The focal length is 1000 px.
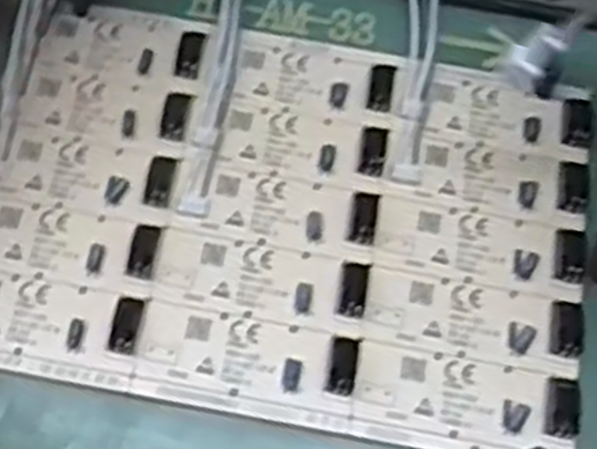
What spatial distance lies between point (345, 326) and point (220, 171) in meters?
0.064

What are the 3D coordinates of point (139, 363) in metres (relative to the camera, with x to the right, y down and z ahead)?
(-0.047, 0.041, 0.293)

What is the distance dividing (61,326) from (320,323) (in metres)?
0.078

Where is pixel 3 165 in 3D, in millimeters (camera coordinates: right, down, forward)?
(-94, -19, 311)

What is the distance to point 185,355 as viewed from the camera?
0.967 feet

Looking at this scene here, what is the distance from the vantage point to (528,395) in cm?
30.0

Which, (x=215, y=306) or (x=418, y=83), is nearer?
(x=215, y=306)

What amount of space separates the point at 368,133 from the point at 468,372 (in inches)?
3.25

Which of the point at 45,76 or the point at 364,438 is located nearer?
the point at 364,438

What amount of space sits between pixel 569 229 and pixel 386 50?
0.085 meters

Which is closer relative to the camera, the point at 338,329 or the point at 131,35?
the point at 338,329

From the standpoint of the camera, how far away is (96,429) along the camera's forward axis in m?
0.285

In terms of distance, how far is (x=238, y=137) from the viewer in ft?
1.063

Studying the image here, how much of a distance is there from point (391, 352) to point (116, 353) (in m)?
0.082

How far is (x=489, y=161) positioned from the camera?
0.330 m

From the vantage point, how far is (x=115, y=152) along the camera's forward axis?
0.317 meters

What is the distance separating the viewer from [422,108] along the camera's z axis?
1.089 ft

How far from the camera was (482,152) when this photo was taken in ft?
1.086

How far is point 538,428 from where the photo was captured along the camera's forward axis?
295mm

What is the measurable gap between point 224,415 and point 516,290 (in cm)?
9.8

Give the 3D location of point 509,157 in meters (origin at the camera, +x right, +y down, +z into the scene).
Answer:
(0.069, -0.022, 0.331)
